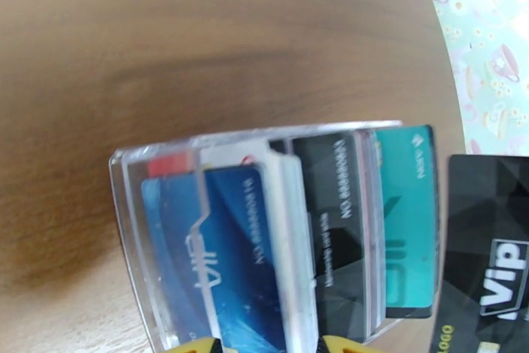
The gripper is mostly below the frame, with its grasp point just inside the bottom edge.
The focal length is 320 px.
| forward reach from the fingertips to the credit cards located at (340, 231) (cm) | 3.1 |
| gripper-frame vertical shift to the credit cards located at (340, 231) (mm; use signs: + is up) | +22 |
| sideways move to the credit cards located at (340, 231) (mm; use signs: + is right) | +21 |
